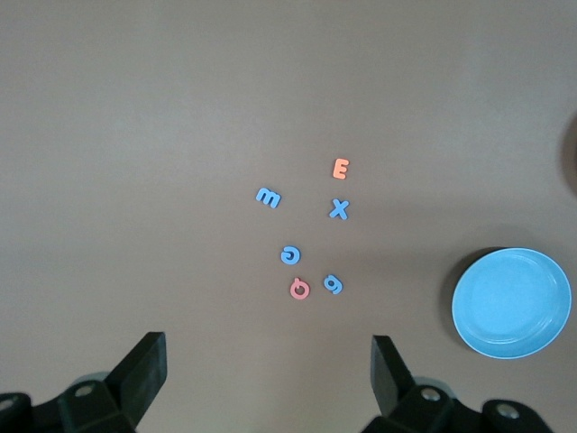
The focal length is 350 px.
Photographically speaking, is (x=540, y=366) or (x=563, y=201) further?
(x=540, y=366)

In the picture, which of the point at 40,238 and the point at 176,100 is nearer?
the point at 176,100

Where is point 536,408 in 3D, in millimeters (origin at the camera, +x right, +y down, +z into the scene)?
(452, 346, 638)

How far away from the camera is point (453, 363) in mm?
632

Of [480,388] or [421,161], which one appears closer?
[421,161]

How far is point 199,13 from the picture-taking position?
558 mm

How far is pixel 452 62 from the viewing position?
1.825 feet

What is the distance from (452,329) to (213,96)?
0.581 m

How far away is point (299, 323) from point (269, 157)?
0.982 ft

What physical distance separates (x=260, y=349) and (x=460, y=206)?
43.5cm

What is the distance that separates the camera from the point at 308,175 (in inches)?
23.25

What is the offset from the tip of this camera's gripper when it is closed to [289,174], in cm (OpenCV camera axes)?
(0.8, -14.0, 42.7)

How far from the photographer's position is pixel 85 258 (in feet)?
2.056

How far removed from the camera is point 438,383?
0.639 metres

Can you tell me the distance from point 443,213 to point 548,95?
0.815ft

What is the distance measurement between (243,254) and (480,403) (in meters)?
0.516

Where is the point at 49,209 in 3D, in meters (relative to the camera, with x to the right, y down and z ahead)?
(-0.430, -0.019, 0.615)

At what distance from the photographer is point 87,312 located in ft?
2.106

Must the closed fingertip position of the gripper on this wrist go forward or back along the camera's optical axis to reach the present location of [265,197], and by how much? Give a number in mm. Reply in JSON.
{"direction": "forward", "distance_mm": 431}

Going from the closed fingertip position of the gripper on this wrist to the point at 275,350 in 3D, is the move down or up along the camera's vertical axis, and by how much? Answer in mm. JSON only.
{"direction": "down", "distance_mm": 176}

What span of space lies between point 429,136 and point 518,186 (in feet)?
0.570

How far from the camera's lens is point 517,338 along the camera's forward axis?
0.613 metres

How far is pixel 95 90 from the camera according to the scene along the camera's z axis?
581mm

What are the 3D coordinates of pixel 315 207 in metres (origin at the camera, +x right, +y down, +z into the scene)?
(0.042, -0.023, 0.598)

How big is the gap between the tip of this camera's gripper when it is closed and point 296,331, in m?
0.490
